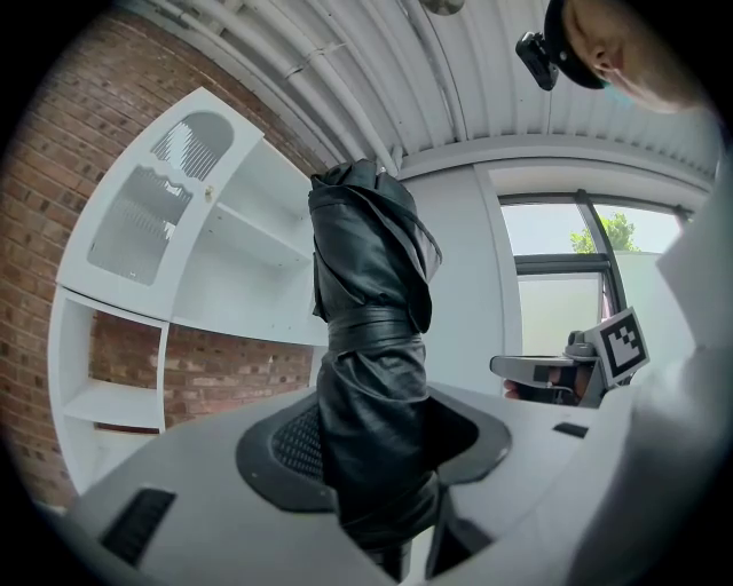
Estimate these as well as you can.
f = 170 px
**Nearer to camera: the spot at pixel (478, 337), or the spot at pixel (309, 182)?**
The spot at pixel (309, 182)

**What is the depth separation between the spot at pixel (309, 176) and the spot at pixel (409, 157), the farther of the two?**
About 26.3 cm

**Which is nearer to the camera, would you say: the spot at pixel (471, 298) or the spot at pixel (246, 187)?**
The spot at pixel (246, 187)

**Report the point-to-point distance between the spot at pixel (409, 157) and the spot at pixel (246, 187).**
About 134.8 cm

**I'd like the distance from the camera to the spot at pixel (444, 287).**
About 96.6 cm

